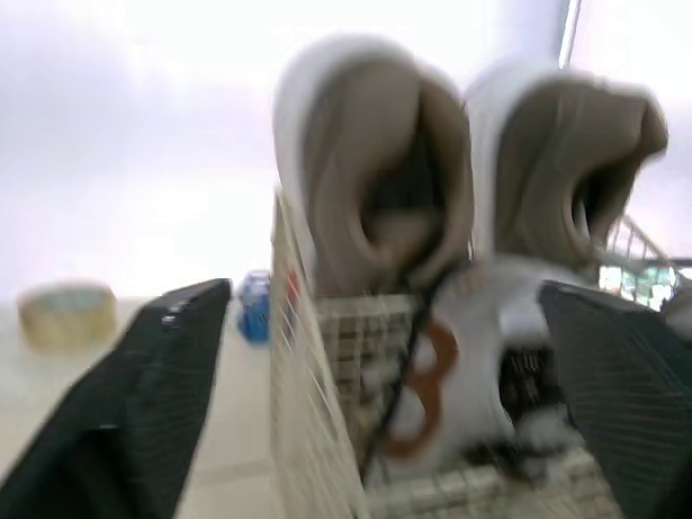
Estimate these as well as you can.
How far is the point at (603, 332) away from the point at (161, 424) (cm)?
approx. 7.4 centimeters

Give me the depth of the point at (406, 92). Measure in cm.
approx. 18.5 centimeters

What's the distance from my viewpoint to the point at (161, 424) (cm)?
approx. 6.6 centimeters

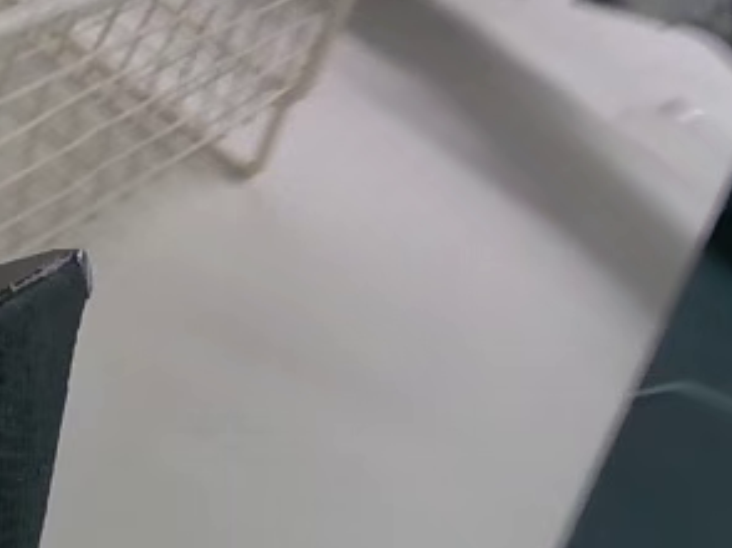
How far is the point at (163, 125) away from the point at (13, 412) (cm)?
approx. 25.5 centimeters

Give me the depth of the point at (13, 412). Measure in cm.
approx. 8.1 centimeters

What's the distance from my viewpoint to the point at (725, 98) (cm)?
approx. 51.7 centimeters

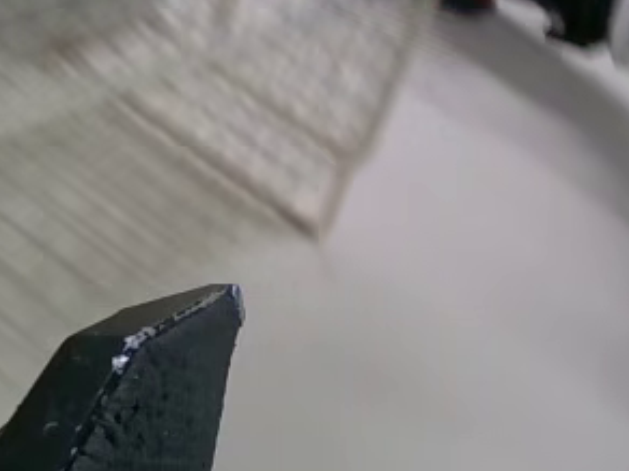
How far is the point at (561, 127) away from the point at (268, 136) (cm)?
approx. 16.2 centimeters

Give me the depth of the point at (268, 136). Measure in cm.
approx. 34.3 centimeters

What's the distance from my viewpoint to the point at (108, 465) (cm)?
approx. 7.0 centimeters

